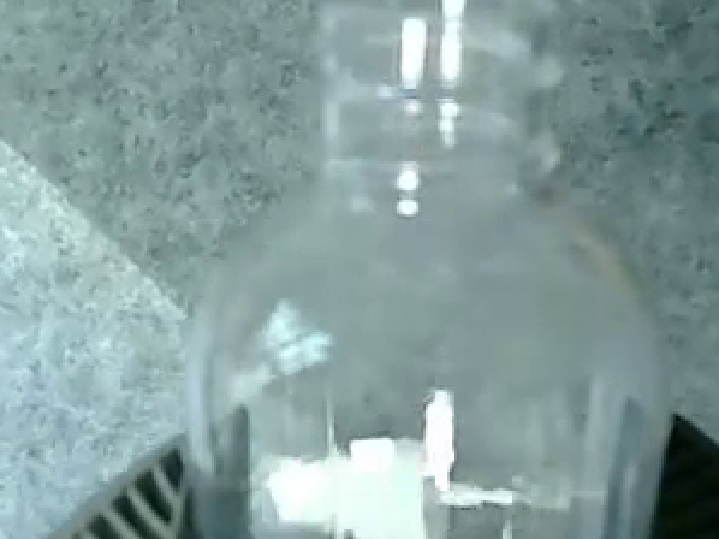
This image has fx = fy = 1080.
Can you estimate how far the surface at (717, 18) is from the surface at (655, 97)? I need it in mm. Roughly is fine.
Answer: 20 mm
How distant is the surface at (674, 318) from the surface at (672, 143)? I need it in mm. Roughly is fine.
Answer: 36 mm
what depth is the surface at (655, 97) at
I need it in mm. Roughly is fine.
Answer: 226 mm
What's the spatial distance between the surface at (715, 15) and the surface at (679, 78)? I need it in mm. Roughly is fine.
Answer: 14 mm
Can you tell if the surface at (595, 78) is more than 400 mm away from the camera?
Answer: Nope
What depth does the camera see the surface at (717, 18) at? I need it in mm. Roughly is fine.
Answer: 224 mm
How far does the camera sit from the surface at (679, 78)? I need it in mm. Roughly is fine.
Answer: 225 mm
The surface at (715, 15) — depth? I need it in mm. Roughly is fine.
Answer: 225 mm
